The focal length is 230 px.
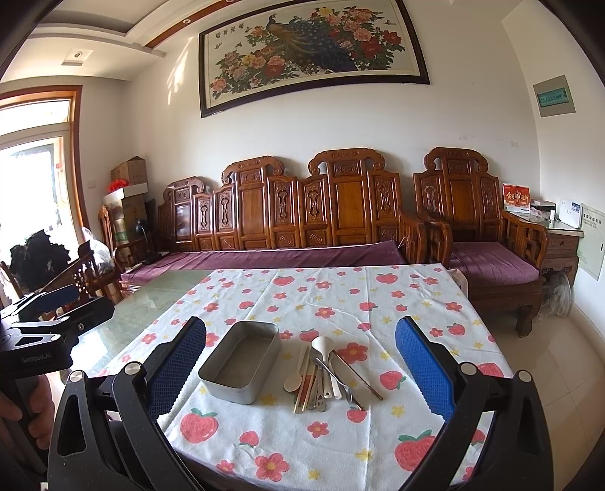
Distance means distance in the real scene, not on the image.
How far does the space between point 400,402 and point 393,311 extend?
30.5 centimetres

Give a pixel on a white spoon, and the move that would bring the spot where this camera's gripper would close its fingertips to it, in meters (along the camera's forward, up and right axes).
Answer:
[321,345], offset (0.349, -0.160, 0.044)

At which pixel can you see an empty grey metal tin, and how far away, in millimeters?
(241, 364), 484 millimeters

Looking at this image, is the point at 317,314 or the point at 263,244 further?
the point at 263,244

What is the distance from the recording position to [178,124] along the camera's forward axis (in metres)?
1.68

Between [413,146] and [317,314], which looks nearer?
[317,314]

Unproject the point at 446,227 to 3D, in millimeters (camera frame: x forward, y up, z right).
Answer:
(882, 123, 645)

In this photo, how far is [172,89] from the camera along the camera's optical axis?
1561mm

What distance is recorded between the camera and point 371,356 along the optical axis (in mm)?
463

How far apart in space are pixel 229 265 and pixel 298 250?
0.46m

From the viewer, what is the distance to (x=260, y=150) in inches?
63.75

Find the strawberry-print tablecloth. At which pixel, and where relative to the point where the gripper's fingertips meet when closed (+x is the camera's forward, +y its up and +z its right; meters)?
(340, 295), offset (0.604, -0.093, 0.124)

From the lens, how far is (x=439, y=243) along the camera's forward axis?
99.3 cm

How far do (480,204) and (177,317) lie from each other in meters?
1.84

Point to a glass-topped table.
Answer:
(151,298)

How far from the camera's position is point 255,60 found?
1.34m

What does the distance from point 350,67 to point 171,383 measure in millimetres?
1848

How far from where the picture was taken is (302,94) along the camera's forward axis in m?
1.40

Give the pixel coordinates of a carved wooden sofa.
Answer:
(303,215)

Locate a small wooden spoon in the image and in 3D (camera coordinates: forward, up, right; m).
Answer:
(293, 382), at (0.411, -0.251, -0.014)

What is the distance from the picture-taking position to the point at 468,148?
122.3 centimetres

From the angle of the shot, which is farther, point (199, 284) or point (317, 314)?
point (199, 284)

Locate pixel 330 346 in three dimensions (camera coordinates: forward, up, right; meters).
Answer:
(0.480, -0.199, 0.064)
